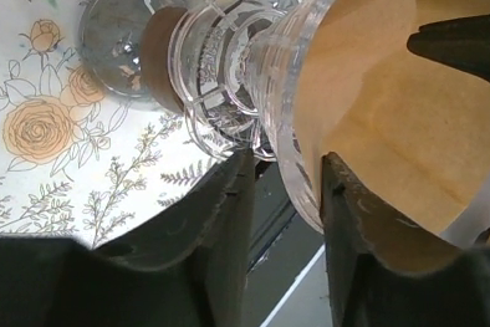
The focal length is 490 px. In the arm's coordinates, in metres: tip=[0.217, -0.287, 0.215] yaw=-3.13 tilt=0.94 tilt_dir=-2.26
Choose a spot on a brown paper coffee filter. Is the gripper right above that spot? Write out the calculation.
Brown paper coffee filter: pixel (418, 126)
Going straight down, the gripper lands at: (285, 159)
Gap right in the image ≈ 0.068 m
Gap up in the image ≈ 0.000 m
Image right, in the arm's axes = (cos(yaw), sin(yaw)) = (cos(-3.13), sin(-3.13)) = (-1.000, -0.012)
Image up, in the arm's axes = (-sin(yaw), cos(yaw)) = (0.012, -1.000)
Move = gap right × image right + gap up × image up = 0.068 × (-1.000, -0.012) + 0.000 × (0.012, -1.000) = (-0.068, -0.001) m
Target = tip + move = (0.217, -0.287) + (-0.068, -0.001) = (0.149, -0.288) m
Length of the move = √((-0.068)² + (-0.001)²) = 0.068 m
Lined up (within 0.02 m)? 0.068 ≥ 0.02, so no
